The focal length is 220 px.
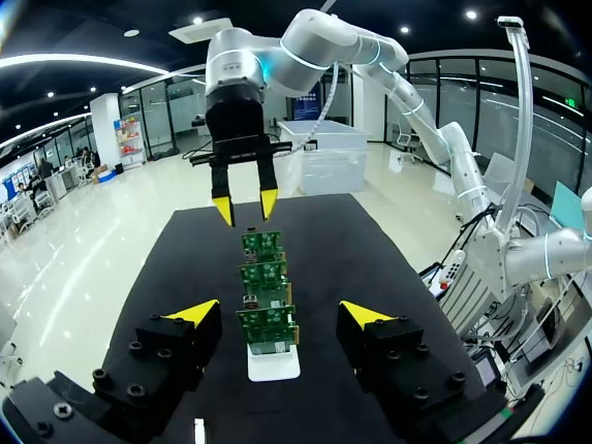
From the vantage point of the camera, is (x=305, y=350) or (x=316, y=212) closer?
(x=305, y=350)

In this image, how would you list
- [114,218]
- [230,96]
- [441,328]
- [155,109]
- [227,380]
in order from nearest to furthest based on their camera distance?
[230,96] < [227,380] < [441,328] < [114,218] < [155,109]

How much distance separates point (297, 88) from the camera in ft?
1.170

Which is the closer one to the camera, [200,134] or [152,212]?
[152,212]

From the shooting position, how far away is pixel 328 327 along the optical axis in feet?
1.164

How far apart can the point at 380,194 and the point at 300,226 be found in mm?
2375

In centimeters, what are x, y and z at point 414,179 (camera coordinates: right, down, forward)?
(203.5, -73.0, 327.4)

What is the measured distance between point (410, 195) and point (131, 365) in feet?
10.367

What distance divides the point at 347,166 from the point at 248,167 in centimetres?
202.5

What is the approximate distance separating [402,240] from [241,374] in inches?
75.39

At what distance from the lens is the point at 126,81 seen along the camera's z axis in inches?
136.16

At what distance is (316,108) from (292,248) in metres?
4.812

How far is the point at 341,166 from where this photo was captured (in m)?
2.475

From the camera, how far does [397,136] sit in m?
4.815

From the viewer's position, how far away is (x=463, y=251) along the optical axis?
558mm

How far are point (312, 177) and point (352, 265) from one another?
2.049m

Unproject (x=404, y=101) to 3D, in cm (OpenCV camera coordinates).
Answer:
(35.7, -38.9, 56.4)

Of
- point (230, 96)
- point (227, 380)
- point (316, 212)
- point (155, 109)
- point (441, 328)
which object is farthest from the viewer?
point (155, 109)

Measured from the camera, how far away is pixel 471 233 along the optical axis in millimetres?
528

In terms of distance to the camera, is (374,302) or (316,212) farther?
(316,212)

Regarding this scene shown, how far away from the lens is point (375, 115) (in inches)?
190.57

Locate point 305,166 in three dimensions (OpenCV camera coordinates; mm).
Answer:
(106, -616, 2374)

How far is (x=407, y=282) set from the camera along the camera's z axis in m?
0.435
